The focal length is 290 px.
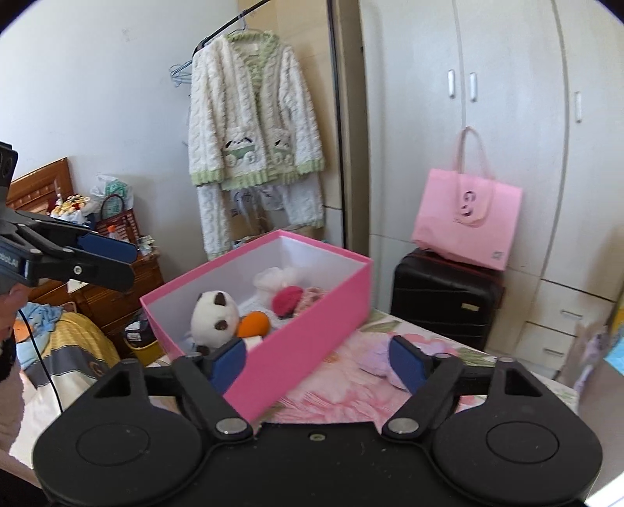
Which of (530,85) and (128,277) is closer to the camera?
(128,277)

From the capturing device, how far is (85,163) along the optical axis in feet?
3.34

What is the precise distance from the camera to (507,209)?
69.5cm

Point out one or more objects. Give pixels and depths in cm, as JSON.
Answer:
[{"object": "magenta ball", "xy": [287, 298], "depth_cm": 46.8}, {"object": "orange soft ball", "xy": [254, 324], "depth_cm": 40.5}]

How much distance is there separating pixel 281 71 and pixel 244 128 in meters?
0.31

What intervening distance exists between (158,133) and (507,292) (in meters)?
1.78

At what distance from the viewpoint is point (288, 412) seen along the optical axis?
32.9 cm

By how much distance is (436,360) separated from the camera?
9.5cm

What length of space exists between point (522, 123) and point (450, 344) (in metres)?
0.74

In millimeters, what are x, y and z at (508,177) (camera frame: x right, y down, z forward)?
(610, -315, 734)

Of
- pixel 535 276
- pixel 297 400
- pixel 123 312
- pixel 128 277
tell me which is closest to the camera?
pixel 128 277

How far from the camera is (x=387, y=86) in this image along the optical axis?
833 millimetres

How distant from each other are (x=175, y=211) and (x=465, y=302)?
1500 mm

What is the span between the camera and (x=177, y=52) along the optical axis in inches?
42.81

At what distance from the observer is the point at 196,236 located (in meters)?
1.64

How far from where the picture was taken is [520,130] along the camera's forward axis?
63.7 cm

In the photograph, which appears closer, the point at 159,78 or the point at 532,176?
the point at 532,176

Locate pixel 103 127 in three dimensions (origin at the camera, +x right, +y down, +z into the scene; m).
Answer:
(-1.065, -0.745, 1.013)
